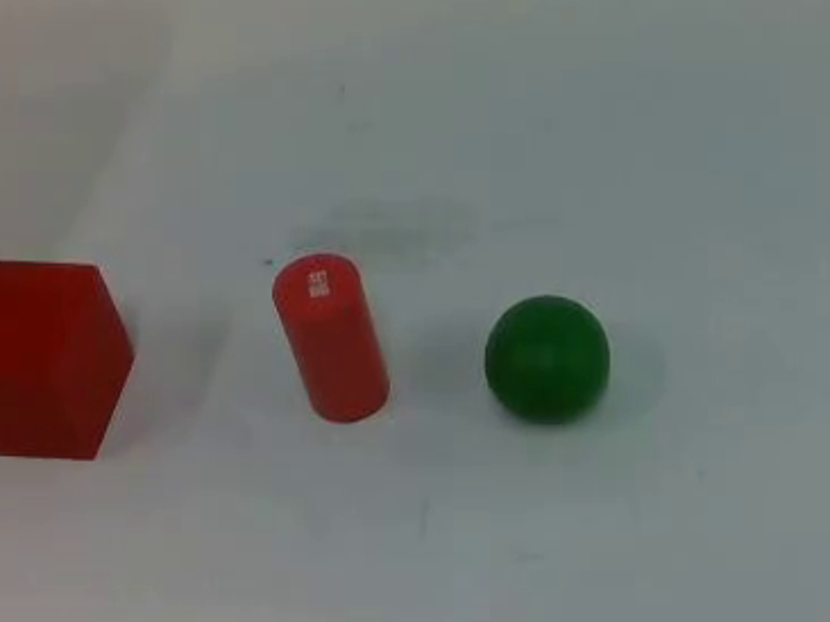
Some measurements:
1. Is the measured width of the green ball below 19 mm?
No
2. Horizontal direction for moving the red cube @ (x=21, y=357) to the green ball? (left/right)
right
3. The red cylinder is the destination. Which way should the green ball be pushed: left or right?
left
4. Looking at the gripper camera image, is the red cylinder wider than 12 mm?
Yes
